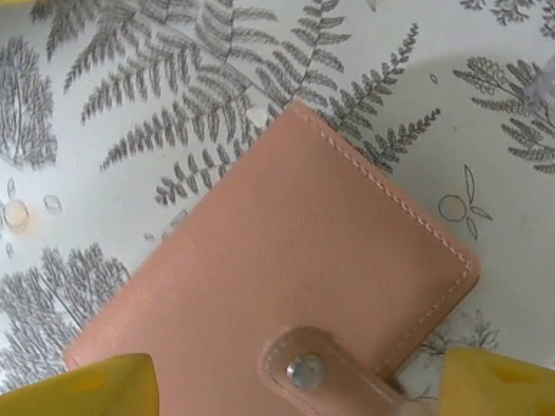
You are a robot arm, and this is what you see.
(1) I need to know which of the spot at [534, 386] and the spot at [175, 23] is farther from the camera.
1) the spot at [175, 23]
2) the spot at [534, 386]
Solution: 1)
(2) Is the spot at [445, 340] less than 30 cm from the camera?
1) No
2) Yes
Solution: 2)
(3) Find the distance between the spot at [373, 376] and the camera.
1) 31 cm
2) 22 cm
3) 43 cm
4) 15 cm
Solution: 4)
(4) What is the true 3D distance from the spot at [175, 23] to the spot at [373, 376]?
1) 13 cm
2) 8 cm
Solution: 1)
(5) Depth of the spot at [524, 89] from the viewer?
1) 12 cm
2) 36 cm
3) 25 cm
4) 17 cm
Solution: 4)
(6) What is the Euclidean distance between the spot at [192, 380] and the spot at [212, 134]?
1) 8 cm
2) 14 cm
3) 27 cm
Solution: 1)
